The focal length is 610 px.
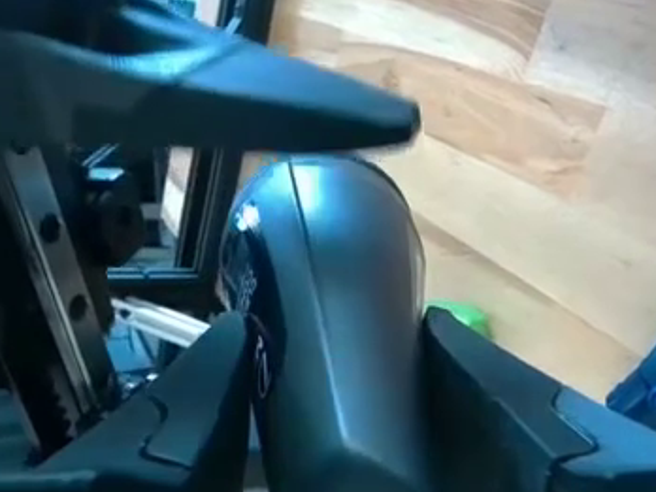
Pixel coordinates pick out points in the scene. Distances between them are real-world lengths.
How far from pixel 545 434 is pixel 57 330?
11.1cm

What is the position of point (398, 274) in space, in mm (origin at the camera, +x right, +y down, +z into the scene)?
(11, 4, 96)

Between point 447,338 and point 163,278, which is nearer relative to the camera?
point 447,338

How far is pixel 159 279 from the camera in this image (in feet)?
1.889

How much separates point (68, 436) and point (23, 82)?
0.310 feet

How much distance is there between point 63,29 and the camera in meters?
0.109

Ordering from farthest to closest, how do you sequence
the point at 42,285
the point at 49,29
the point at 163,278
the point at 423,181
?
the point at 163,278, the point at 423,181, the point at 42,285, the point at 49,29

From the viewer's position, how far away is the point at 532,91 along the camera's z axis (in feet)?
0.986

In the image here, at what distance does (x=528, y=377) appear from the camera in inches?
3.14

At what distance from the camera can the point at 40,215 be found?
0.423ft

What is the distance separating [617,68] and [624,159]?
3.9 cm

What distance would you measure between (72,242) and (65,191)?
12 mm

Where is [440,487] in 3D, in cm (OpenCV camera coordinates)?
(1.6, 3.5, 9.0)

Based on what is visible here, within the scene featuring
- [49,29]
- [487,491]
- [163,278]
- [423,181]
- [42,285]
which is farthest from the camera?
[163,278]

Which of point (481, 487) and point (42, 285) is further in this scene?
point (42, 285)

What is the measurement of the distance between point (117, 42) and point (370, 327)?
72 millimetres

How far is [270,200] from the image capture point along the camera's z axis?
0.338ft

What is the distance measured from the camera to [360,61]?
1.359ft

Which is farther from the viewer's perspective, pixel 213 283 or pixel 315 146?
pixel 213 283

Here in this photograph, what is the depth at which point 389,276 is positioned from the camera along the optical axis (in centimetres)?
9.4

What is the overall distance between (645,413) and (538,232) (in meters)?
0.098

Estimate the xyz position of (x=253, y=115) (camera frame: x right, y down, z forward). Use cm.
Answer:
(-1.1, -1.9, 8.8)

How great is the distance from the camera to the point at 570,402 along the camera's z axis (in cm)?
7.3
